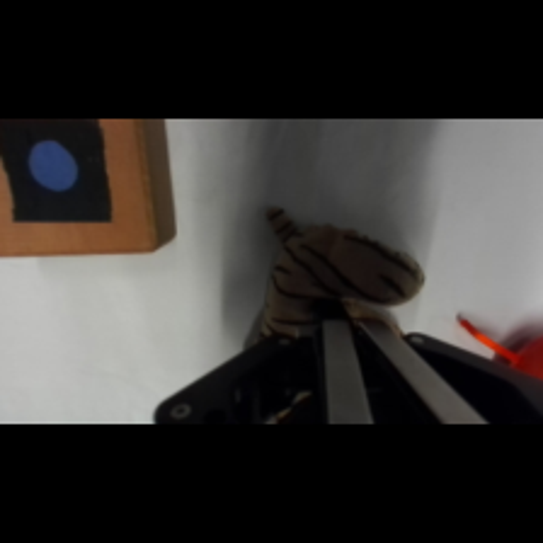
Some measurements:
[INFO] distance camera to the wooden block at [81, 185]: 15cm.
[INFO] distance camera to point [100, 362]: 21cm.
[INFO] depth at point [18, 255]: 16cm.
